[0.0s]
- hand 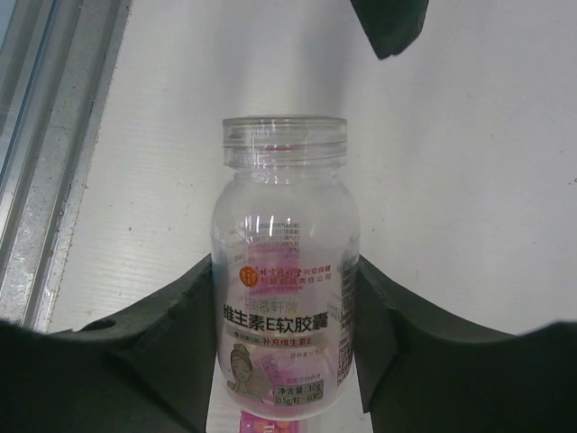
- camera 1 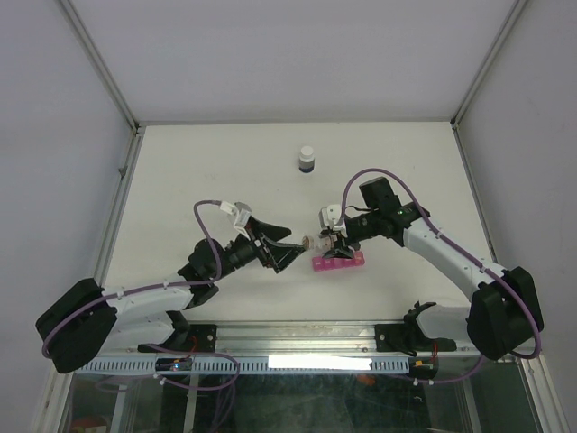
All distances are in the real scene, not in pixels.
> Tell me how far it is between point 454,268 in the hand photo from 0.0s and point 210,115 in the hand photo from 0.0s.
Roughly 0.236 metres in a straight line.
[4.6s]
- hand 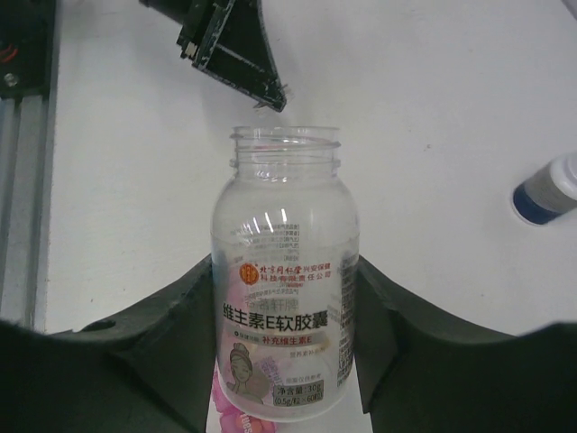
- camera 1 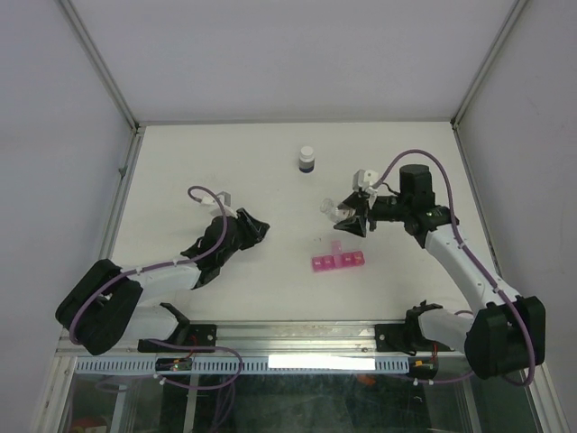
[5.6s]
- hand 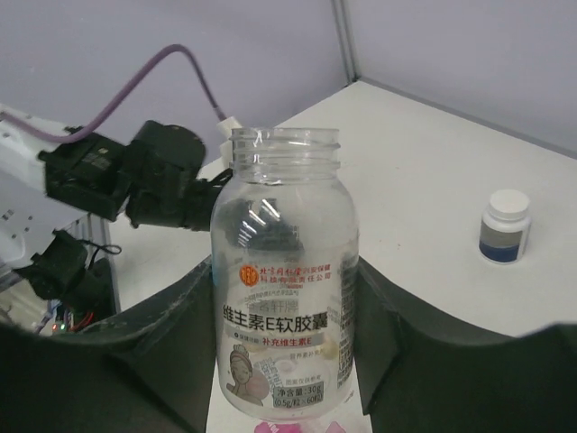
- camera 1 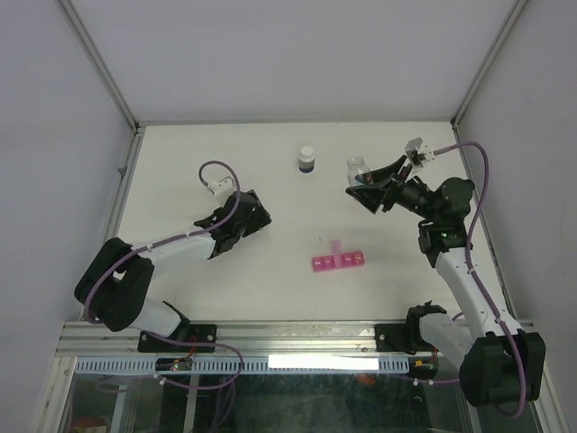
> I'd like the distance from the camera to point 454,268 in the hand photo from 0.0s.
Approximately 0.285 metres.
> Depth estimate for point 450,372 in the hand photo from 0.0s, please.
I'd estimate 0.054 metres.
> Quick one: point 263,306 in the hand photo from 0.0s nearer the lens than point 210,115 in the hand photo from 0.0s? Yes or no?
yes
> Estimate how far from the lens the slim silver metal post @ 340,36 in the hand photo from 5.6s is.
About 0.886 metres.
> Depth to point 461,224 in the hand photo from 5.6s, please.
I'd estimate 0.493 metres.
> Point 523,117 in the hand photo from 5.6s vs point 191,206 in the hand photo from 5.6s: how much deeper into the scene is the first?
Point 523,117 in the hand photo from 5.6s is farther by 0.197 metres.
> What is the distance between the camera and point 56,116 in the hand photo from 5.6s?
About 0.710 metres.
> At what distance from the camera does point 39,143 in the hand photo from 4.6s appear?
About 0.381 metres.
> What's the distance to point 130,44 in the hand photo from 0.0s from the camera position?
That's 0.288 metres.
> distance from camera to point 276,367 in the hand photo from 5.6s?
0.107 metres or so.
